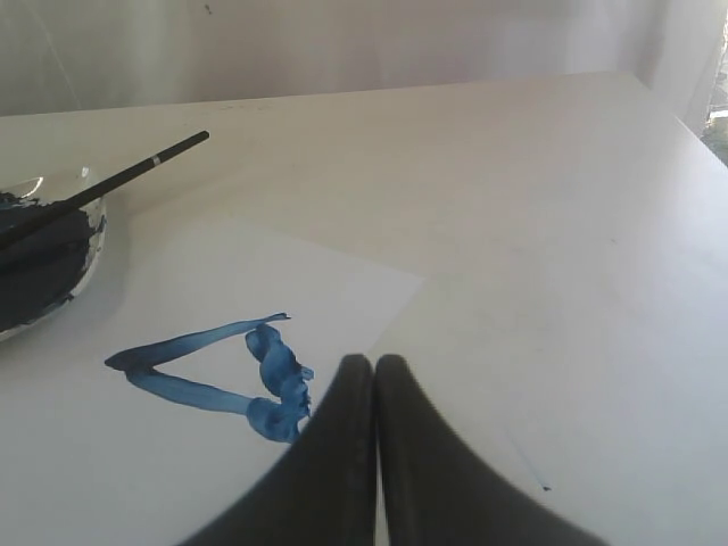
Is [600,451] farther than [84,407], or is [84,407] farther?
[84,407]

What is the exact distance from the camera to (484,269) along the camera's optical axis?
0.402 meters

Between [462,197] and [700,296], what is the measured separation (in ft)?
0.635

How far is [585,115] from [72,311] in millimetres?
520

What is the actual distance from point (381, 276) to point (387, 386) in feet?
0.986

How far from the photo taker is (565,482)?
10.43 inches

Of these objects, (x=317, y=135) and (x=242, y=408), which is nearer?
(x=242, y=408)

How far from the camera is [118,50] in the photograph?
80.4 cm

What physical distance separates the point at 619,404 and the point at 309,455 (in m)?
0.266

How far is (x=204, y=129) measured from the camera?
26.12 inches

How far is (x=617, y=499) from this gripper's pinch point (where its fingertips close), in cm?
19.5

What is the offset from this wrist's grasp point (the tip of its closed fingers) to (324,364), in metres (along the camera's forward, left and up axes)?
(0.219, 0.024, -0.037)

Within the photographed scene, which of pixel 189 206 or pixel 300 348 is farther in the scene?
pixel 189 206

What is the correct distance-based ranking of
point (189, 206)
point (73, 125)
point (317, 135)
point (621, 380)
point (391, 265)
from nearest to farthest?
1. point (621, 380)
2. point (391, 265)
3. point (189, 206)
4. point (317, 135)
5. point (73, 125)

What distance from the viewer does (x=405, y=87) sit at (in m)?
0.786

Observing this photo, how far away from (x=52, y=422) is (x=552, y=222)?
367mm

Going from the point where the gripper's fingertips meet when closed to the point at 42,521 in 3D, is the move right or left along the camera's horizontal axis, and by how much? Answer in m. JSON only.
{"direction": "left", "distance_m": 0.156}

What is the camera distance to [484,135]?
58.2 centimetres

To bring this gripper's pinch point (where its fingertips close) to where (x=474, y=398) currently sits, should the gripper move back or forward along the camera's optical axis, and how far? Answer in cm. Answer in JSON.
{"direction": "forward", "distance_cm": 18.9}

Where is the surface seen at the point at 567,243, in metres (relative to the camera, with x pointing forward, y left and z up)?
(0.417, -0.152, 0.003)

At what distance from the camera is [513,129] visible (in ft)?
1.931

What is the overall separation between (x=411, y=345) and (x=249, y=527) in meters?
0.287

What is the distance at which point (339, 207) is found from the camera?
488 mm

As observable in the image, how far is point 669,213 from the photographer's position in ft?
1.434

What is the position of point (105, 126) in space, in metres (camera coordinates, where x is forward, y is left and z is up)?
(0.694, 0.316, 0.149)

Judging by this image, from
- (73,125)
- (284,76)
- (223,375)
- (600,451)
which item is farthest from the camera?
(284,76)

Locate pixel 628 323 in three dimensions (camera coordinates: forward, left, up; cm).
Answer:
(34.6, -16.3, -4.6)
